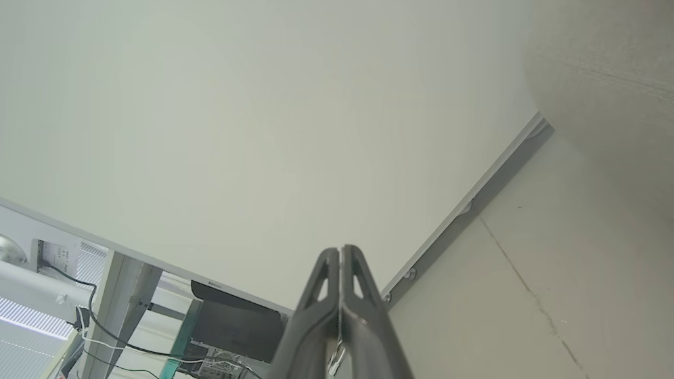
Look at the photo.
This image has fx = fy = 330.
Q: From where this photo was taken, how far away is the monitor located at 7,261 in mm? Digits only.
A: 998
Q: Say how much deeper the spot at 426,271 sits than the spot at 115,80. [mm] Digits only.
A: 282
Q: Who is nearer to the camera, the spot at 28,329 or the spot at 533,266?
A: spot at 533,266
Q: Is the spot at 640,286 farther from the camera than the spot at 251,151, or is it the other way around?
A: spot at 251,151
